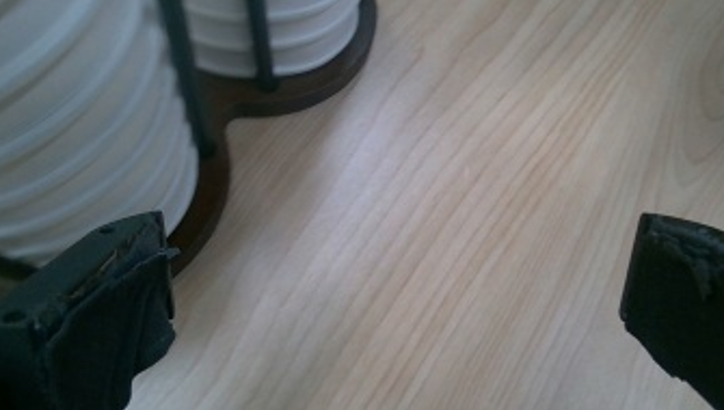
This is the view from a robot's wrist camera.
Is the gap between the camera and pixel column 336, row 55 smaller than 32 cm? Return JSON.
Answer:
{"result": true}
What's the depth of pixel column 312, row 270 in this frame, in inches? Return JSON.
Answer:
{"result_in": 6.7}
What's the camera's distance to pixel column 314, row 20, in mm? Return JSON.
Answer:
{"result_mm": 172}
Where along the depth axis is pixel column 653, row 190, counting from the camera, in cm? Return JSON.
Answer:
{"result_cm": 20.7}
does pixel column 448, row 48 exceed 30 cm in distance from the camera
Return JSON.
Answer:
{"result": false}
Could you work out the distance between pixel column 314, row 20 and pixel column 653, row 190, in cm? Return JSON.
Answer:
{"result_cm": 16.0}
